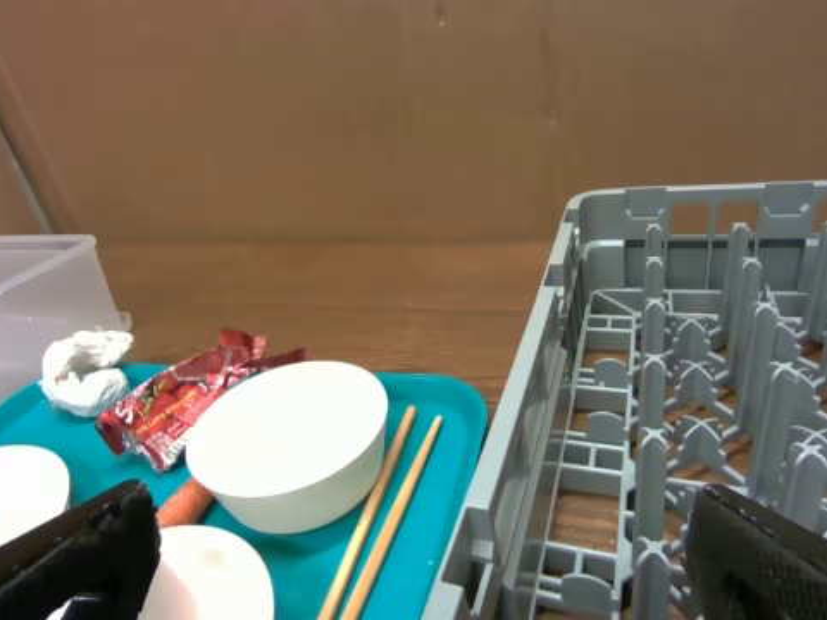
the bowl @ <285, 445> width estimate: 0.112 m
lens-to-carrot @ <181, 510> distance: 0.319 m
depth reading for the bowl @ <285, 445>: 0.329 m
